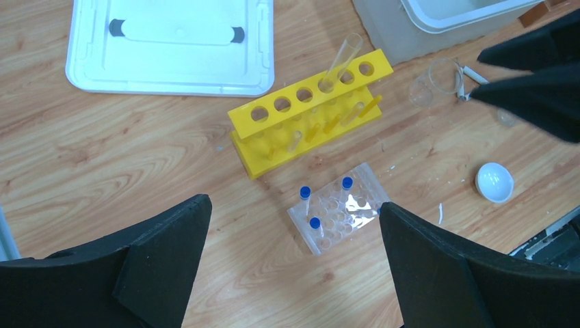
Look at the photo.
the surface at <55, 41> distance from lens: 430 millimetres.
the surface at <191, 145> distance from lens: 434 millimetres.
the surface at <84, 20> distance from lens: 434 millimetres.
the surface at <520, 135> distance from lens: 522 millimetres.
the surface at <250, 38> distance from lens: 472 millimetres.
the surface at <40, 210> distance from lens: 388 millimetres.
